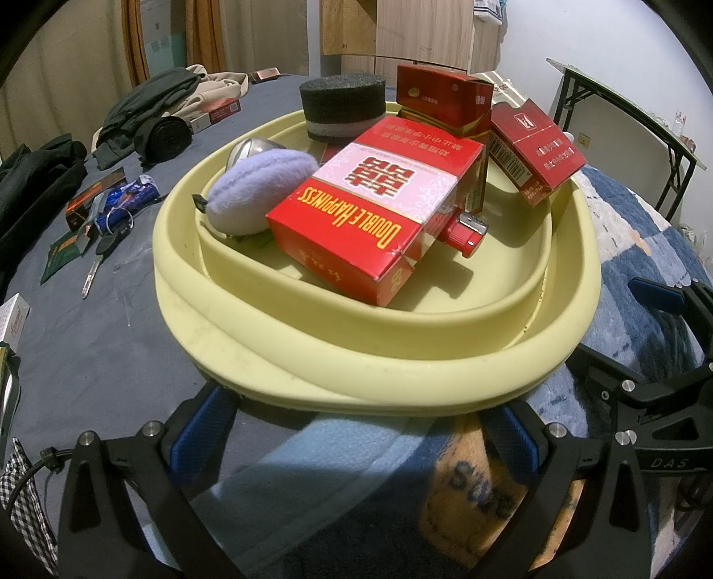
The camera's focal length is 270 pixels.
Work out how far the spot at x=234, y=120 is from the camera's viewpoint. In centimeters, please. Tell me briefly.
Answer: 30.7 cm from the camera.
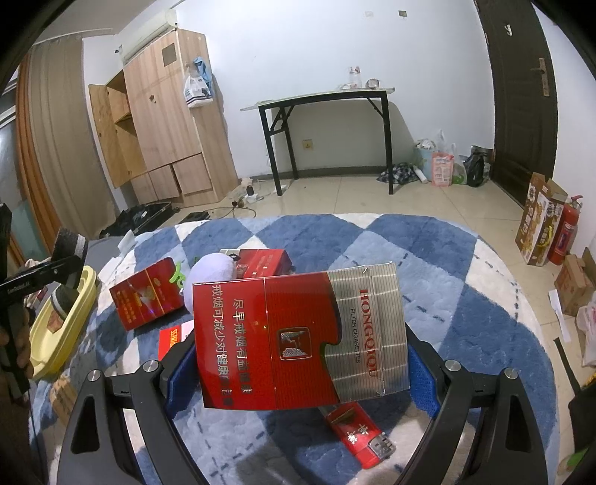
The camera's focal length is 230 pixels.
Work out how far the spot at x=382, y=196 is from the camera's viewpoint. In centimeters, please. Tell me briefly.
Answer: 151.3 cm from the camera.
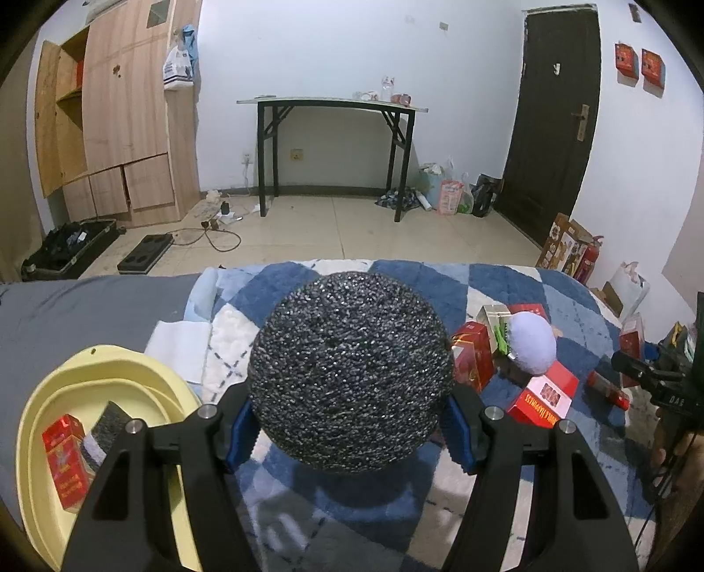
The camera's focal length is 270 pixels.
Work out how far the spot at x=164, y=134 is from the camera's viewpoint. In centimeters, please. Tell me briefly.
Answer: 112.2 cm from the camera.
